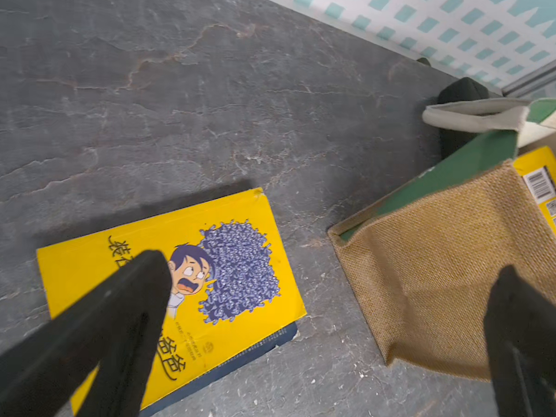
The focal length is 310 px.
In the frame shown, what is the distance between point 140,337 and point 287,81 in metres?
0.433

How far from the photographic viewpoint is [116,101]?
1.166 ft

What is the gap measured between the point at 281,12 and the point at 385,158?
0.913ft

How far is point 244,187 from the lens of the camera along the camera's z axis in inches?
16.02

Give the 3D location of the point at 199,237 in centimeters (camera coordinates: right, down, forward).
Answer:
(-7.9, 2.7, 32.2)

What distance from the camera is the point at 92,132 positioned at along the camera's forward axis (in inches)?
13.60

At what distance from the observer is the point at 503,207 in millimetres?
244

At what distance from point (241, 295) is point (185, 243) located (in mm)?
75

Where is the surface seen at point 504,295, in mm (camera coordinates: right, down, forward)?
(61, 22, 83)

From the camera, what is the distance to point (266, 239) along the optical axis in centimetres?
35.7

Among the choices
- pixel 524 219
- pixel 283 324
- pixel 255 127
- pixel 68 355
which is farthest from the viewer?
pixel 255 127

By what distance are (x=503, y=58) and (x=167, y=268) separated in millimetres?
859

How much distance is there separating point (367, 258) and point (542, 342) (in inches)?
13.10

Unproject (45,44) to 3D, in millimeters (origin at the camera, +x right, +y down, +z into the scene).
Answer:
(-252, -167, 341)

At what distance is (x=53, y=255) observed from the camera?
10.54 inches

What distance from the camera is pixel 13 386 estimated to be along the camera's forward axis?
0.056m

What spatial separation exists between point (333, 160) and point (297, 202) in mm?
90

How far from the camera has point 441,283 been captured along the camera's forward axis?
1.042 feet

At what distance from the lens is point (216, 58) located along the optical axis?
417 mm

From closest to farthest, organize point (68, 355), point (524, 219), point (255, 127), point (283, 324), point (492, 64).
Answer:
point (68, 355), point (524, 219), point (283, 324), point (255, 127), point (492, 64)

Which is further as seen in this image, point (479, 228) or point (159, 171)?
point (159, 171)

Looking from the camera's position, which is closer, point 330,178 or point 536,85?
point 330,178

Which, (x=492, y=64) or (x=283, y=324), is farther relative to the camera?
(x=492, y=64)
